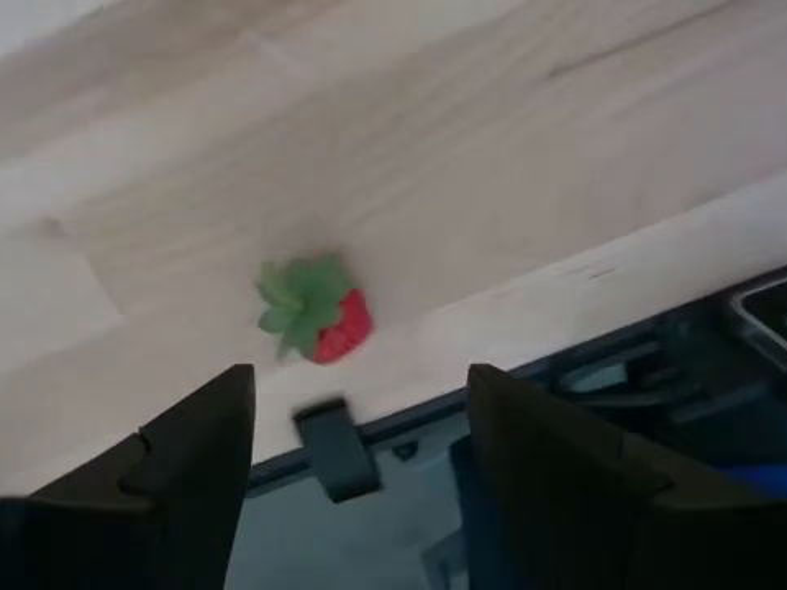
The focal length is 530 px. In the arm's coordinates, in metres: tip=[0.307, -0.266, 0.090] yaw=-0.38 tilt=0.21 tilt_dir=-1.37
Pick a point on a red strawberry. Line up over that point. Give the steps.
Red strawberry: at (340, 336)
Where the gripper would land: (315, 222)
Gap right in the image ~ 0.005 m
Gap up in the image ~ -0.028 m
Image right, in the arm's axes = (cos(yaw), sin(yaw)) = (cos(-0.38), sin(-0.38)) = (0.929, -0.371)
Image up, in the arm's axes = (-sin(yaw), cos(yaw)) = (0.371, 0.929)
Move = gap right * image right + gap up * image up = 0.005 * (0.929, -0.371) + (-0.028) * (0.371, 0.929) = (-0.006, -0.028) m
Goal = tip + move = (0.307, -0.266) + (-0.006, -0.028) = (0.301, -0.294) m
Distance to move = sqrt((-0.006)**2 + (-0.028)**2) = 0.029 m
Lined up before moving (within 0.02 m)? 0.029 >= 0.02, so no
